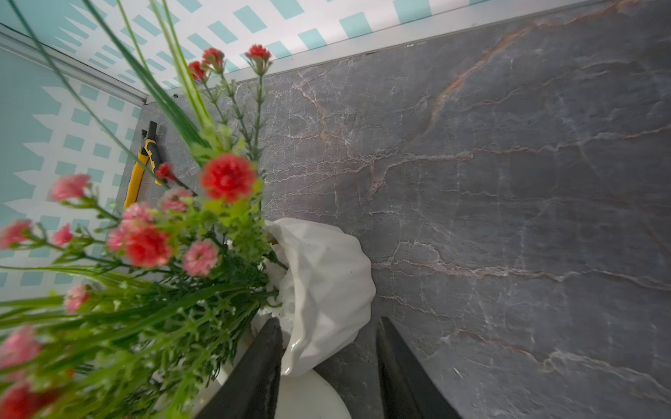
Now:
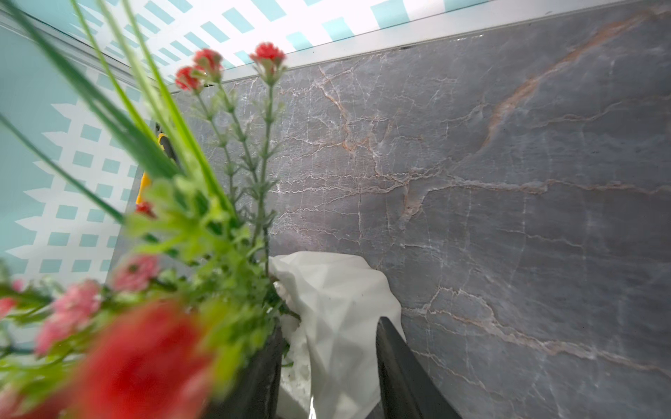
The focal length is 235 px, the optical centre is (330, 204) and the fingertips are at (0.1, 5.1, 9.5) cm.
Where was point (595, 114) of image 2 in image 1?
[502, 98]
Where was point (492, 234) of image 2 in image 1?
[437, 195]
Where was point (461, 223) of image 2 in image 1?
[414, 189]
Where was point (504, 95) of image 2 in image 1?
[441, 88]
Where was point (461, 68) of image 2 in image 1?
[410, 68]
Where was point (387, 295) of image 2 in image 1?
[360, 252]
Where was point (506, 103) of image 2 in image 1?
[443, 93]
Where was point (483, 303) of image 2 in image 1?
[431, 249]
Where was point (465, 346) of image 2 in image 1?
[420, 284]
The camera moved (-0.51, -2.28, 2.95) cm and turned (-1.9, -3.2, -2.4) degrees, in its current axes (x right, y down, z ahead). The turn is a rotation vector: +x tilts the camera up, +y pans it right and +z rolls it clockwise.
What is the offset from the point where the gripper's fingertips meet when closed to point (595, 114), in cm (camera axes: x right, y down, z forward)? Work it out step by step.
Match in image 1: (502, 98)
Lens distortion: small
With the camera's turn undone = (502, 98) rotated by (1.9, 3.2, 2.4) degrees = (531, 91)
Parallax in x = 531 − 595 = -64 px
Pixels from centre = 531 − 330 = 201 px
Depth = (focal length × move right − pixels from centre × move ahead) ÷ parallax = (235 × (-0.51) − 201 × 2.95) ÷ (-64) = (-119.85 − 592.95) ÷ (-64) = -712.8 ÷ (-64) = 11.1 cm
Right of the camera ≈ 12.6 cm
Down from the camera ≈ -4.0 cm
Offset = (right, down, depth) − fingertips = (12.6, -4.0, 11.1) − (0.1, 5.1, 9.5) = (12.5, -9.1, 1.6) cm
Between the fingers? no
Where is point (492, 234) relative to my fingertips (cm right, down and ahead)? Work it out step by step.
Match in image 1: (437, 195)
Lens distortion: small
With the camera's turn undone = (437, 195) rotated by (1.9, 3.2, 2.4) degrees = (454, 192)
Parallax in y = 192 − 234 = -42 px
Pixels from centre = 192 − 204 = -12 px
Depth = (focal length × move down − pixels from centre × move ahead) ÷ parallax = (235 × (-2.28) − (-12) × 2.95) ÷ (-42) = (-535.8 − (-35.4)) ÷ (-42) = -500.4 ÷ (-42) = 11.9 cm
Right of the camera ≈ 8.3 cm
Down from the camera ≈ 1.4 cm
Offset = (right, down, depth) − fingertips = (8.3, 1.4, 11.9) − (0.1, 5.1, 9.5) = (8.2, -3.7, 2.4) cm
Between the fingers? no
